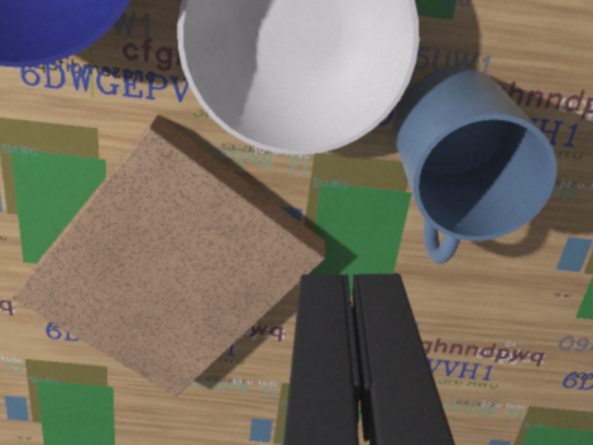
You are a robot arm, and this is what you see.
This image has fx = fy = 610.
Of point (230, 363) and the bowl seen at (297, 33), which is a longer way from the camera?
Point (230, 363).
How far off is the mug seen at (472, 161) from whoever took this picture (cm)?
41.8 cm.
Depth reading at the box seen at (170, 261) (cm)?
43.6 cm.
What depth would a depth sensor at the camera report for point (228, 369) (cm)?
52.2 cm.
